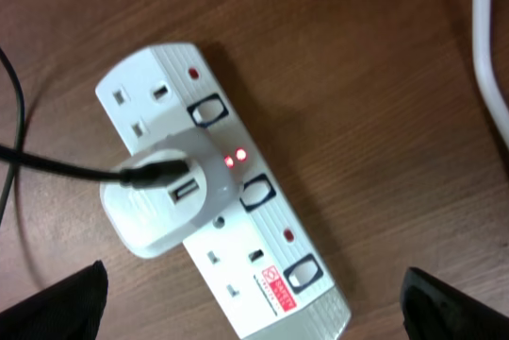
measured fingertip distance to the power strip = 80 mm
